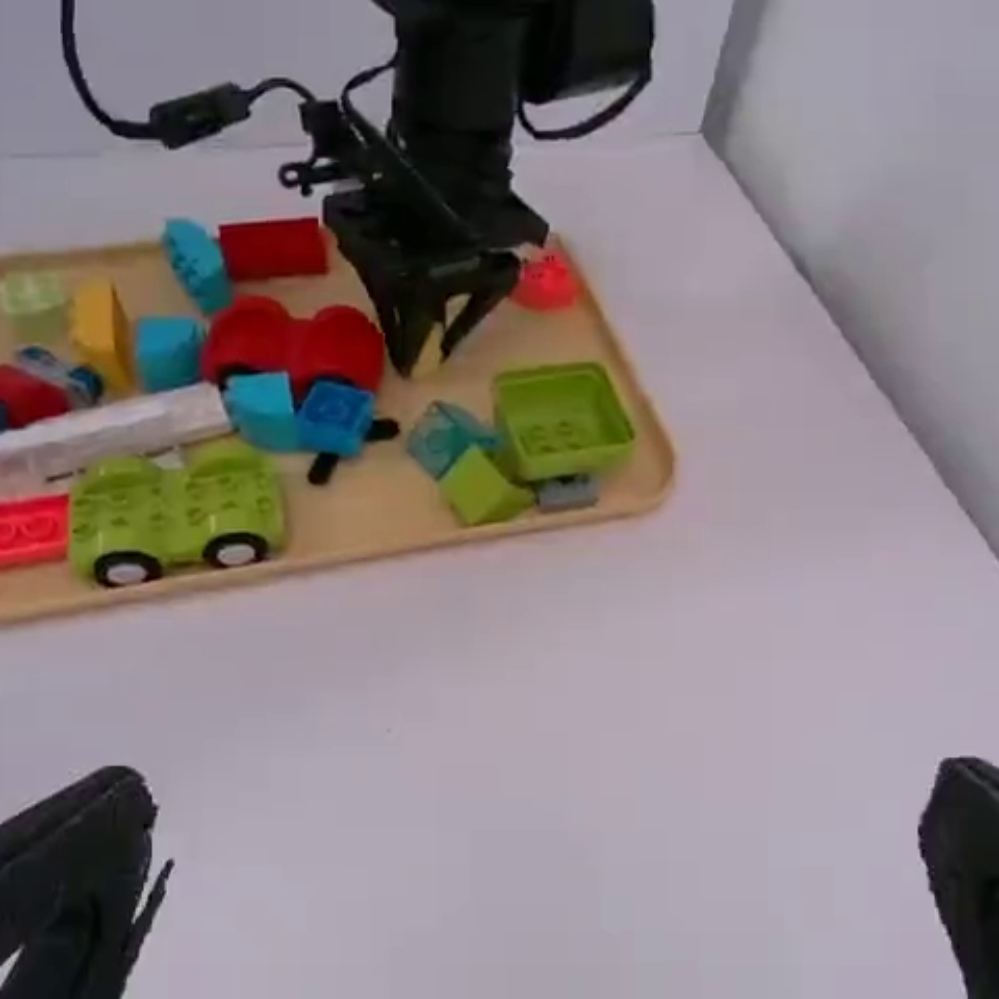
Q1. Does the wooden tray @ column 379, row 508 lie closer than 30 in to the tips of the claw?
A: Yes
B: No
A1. A

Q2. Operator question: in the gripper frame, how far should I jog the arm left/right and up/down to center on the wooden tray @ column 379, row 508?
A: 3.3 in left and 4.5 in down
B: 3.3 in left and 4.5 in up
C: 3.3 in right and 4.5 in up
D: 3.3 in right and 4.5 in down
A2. A

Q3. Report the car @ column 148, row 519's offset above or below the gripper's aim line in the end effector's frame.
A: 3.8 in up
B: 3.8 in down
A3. B

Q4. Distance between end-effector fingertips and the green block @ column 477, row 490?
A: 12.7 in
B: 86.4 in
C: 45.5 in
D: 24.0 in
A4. A

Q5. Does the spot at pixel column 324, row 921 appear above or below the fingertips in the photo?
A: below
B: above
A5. A

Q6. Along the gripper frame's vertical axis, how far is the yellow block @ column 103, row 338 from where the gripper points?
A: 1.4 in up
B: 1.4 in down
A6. B

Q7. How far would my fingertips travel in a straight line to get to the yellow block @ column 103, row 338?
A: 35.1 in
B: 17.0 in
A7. B

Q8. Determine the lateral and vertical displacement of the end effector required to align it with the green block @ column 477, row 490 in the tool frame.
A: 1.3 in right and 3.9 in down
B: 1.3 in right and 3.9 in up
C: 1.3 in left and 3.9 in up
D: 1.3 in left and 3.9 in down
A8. D

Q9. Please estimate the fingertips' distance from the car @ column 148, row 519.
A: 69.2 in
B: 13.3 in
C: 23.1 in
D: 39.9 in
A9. B

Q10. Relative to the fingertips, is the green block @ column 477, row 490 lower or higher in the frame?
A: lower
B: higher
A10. B

